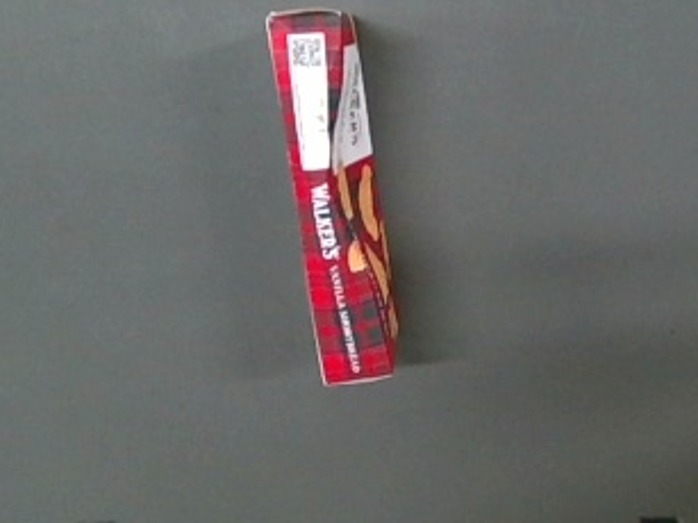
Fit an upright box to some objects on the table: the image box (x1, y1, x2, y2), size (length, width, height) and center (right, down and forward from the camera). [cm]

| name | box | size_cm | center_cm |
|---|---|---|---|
| red Walkers cookie box | [266, 9, 398, 384] | [20.9, 4.6, 10.7] | [-0.2, -4.3, 54.1] |

